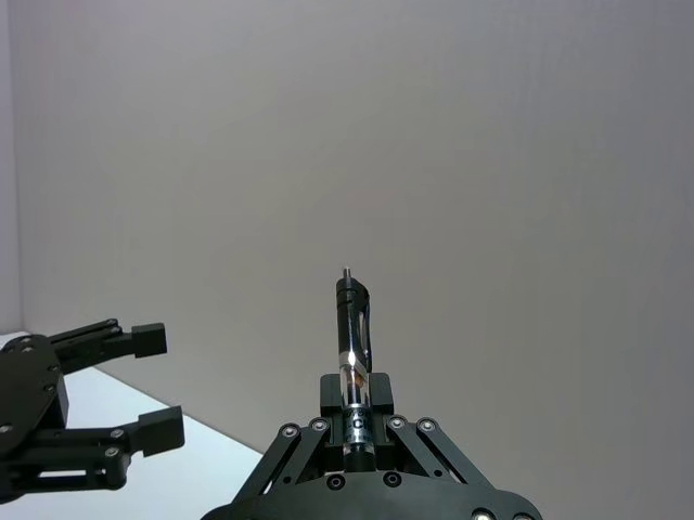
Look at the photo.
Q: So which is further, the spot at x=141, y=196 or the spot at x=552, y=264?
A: the spot at x=141, y=196
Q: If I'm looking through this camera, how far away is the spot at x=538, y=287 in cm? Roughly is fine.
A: ~29 centimeters
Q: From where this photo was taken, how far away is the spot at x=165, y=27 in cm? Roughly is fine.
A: ~45 centimeters
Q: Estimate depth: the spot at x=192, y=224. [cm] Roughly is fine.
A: ~47 centimeters
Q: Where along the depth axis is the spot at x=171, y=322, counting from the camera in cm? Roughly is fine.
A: ~52 centimeters
